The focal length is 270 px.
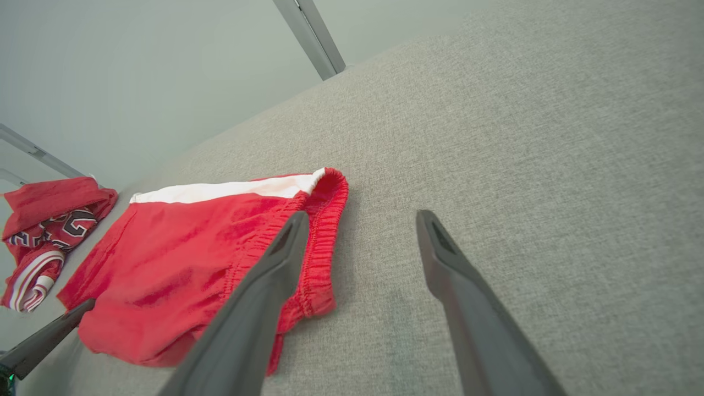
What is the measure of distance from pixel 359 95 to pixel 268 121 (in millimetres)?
139

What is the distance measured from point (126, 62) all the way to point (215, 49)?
0.229 m

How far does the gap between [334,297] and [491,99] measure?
171mm

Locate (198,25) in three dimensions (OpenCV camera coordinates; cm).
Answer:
(-32.7, -36.3, 55.7)

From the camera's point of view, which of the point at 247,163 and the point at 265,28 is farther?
the point at 265,28

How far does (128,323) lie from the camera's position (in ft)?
0.688

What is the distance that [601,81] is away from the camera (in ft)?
0.526

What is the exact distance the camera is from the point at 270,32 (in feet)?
1.870

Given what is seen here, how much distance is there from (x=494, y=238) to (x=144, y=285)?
26.3 centimetres

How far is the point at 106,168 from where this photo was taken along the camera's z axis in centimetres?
87.6

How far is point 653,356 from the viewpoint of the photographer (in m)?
0.091

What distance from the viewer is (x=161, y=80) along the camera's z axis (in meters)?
0.648

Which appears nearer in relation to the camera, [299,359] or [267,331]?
[267,331]

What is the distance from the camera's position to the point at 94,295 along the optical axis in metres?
0.261

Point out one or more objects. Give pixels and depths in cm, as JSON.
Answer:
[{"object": "garment", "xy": [192, 258], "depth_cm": 20.9}]

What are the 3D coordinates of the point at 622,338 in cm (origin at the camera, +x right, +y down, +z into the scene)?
(10.1, 5.3, 9.7)

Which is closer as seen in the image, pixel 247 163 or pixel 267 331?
pixel 267 331

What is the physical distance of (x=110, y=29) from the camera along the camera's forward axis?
55.7cm
